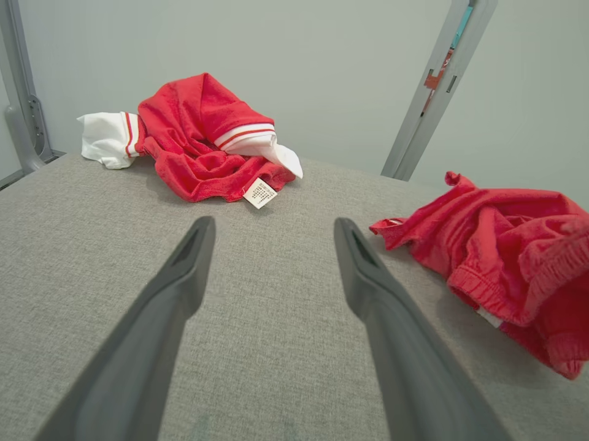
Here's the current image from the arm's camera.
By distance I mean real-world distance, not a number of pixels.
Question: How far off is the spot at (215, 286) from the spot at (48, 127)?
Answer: 93.1 centimeters

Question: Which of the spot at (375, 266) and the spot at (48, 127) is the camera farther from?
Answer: the spot at (48, 127)

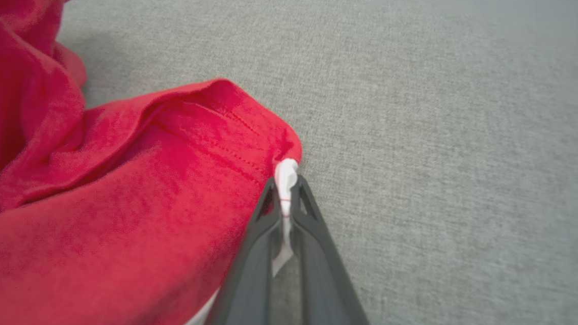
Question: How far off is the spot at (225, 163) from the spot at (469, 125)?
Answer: 12.0 centimeters

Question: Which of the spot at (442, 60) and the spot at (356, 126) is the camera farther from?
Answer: the spot at (442, 60)

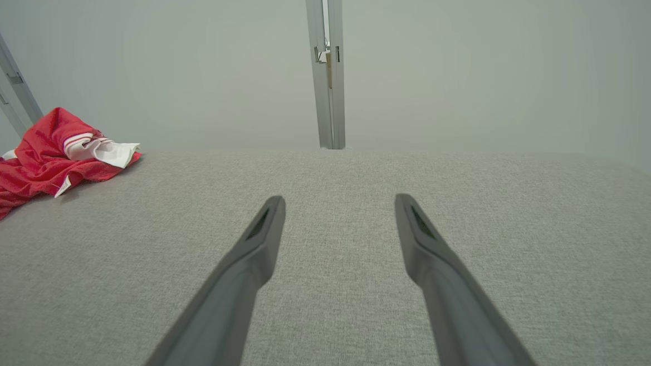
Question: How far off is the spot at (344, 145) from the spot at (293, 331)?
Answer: 62.8 centimeters

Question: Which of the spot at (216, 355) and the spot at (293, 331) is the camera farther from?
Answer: the spot at (293, 331)

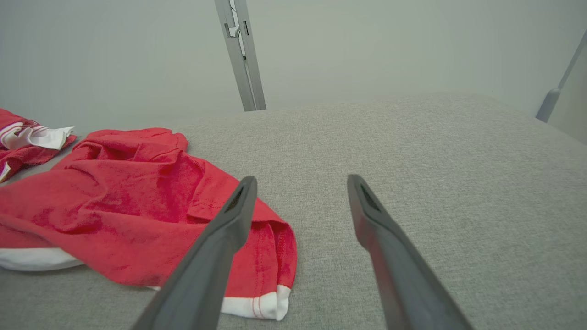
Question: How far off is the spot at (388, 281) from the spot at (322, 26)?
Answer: 68.7 centimeters

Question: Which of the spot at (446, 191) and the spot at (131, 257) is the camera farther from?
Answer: the spot at (446, 191)

